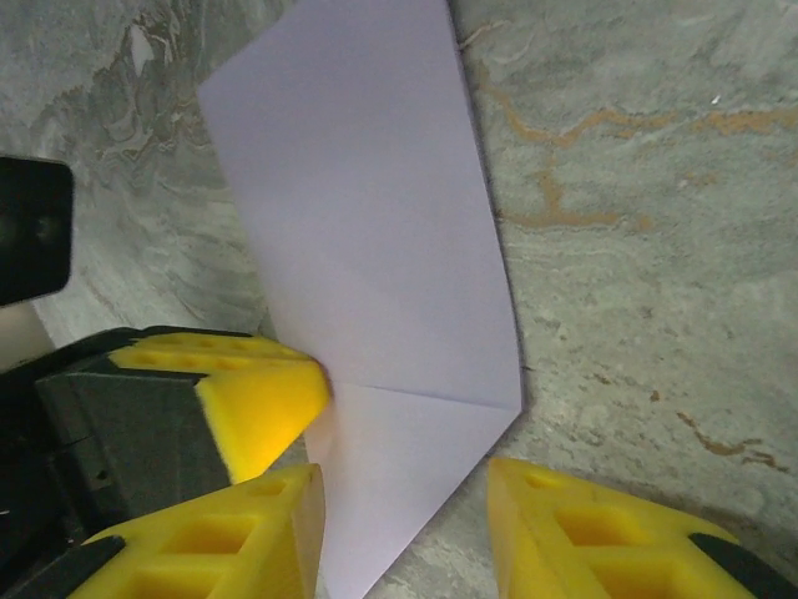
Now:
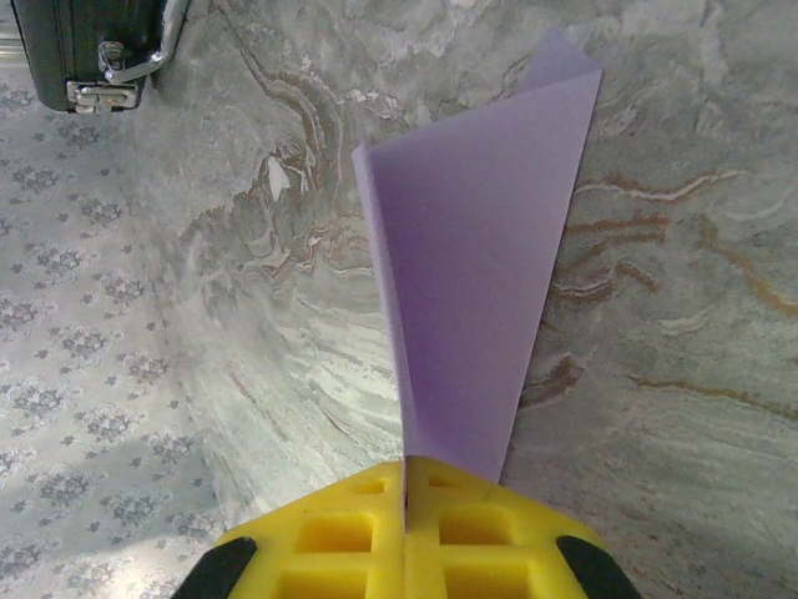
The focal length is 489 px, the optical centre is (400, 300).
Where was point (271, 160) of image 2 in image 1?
[134, 29]
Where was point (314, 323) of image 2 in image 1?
[175, 207]
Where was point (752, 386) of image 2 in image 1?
[504, 202]
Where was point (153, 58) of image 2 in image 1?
out of view
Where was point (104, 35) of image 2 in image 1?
out of view
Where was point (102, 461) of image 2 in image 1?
out of view
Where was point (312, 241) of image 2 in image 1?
[174, 117]
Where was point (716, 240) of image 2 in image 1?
[487, 81]
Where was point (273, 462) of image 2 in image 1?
hidden
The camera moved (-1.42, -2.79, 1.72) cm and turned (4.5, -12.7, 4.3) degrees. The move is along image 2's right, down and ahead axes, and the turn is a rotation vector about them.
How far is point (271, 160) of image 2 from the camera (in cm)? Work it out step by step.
In image 1: (134, 29)
Lens distortion: small
With the camera's turn undone = (134, 29) rotated by (-4.5, 12.7, -4.3) degrees = (253, 112)
Shift in y = 112 - 160 = -48 px
Pixels from centre = 112 - 300 = -188 px
Depth = (focal length * move down - pixels from centre * move ahead) / shift = (489 * (-2.79) - (-188) * 1.72) / (-48) = (-1364.31 - (-323.36)) / (-48) = -1040.95 / (-48) = 21.7 cm
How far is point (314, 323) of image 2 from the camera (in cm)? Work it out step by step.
In image 1: (175, 207)
Lens distortion: small
With the camera's turn undone = (175, 207) rotated by (-4.5, 12.7, -4.3) degrees = (293, 263)
Shift in y = 263 - 323 = -60 px
Pixels from centre = 263 - 300 = -37 px
Depth = (focal length * move down - pixels from centre * move ahead) / shift = (489 * (-2.79) - (-37) * 1.72) / (-60) = (-1364.31 - (-63.64)) / (-60) = -1300.67 / (-60) = 21.7 cm
